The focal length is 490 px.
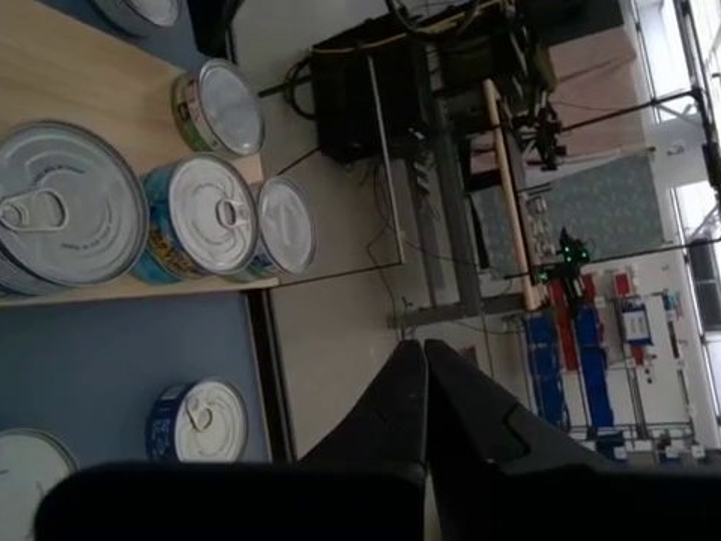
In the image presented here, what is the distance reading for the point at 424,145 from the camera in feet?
8.368

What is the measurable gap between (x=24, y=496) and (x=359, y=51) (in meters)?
2.333

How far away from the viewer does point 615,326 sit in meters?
4.243

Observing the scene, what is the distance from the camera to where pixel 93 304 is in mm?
362

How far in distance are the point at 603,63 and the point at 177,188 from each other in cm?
414.7

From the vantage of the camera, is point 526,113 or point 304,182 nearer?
point 304,182

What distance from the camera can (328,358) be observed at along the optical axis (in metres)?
2.210

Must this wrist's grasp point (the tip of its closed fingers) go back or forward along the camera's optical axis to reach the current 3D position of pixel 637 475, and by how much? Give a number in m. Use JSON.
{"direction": "back", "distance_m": 0.075}

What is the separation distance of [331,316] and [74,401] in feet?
6.398

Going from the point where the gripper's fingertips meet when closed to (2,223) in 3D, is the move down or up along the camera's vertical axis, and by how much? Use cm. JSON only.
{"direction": "up", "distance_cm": 4.0}

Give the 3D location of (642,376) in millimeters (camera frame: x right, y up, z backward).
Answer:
(2472, -929, -4198)

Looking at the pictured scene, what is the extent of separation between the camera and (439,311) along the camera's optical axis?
2.770m

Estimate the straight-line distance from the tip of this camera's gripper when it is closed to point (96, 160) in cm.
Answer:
23.5

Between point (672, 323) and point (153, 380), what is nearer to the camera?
point (153, 380)

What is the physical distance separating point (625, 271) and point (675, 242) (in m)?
1.386

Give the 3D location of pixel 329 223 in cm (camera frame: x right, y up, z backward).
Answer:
(-14.9, 23.2, -241.5)

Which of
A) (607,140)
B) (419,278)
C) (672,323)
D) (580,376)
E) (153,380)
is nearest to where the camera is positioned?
(153,380)

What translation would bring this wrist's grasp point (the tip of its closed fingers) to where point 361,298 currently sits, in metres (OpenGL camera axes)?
(-0.008, -0.127, -2.477)

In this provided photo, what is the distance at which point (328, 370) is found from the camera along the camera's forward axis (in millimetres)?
2193

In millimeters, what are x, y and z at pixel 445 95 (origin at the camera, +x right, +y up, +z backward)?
(478, 983, -2740)

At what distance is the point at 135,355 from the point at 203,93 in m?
0.217

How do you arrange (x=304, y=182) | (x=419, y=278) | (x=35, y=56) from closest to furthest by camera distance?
(x=35, y=56), (x=304, y=182), (x=419, y=278)

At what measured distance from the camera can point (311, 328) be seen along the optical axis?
212.8cm

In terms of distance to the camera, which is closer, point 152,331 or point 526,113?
point 152,331

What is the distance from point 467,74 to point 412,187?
2.269ft

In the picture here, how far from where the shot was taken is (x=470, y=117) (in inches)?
106.52

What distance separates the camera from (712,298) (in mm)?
3925
